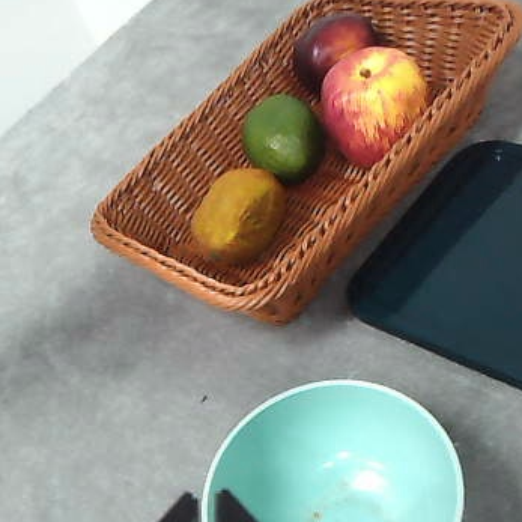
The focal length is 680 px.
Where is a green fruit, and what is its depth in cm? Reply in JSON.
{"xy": [283, 134], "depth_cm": 47.5}
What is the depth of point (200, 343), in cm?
46.9
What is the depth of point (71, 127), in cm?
72.9
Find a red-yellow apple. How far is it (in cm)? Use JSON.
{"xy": [373, 91], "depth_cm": 43.7}
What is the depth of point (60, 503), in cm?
43.4
